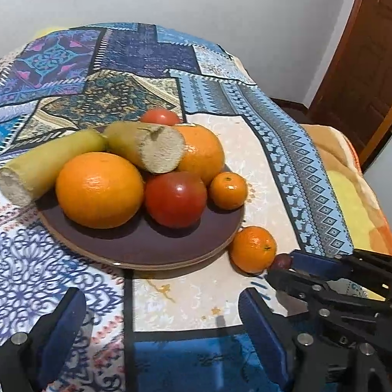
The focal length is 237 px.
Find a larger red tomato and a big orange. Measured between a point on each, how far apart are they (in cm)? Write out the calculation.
Larger red tomato: pixel (176, 199), depth ≈ 16.4 cm
Big orange: pixel (99, 190), depth ≈ 14.8 cm
Offset in the image plane ≈ 5.0 cm
Depth offset = 16.4 - 14.8 = 1.6 cm
Distance = sqrt(offset in the image plane^2 + depth offset^2) = sqrt(5.0^2 + 1.6^2) = 5.2 cm
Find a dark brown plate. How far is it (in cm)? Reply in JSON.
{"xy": [163, 246], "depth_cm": 17.8}
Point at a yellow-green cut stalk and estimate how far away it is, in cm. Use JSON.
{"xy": [48, 165], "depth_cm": 15.1}
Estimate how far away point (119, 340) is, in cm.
13.2
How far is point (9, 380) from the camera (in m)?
0.049
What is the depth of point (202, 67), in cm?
40.3
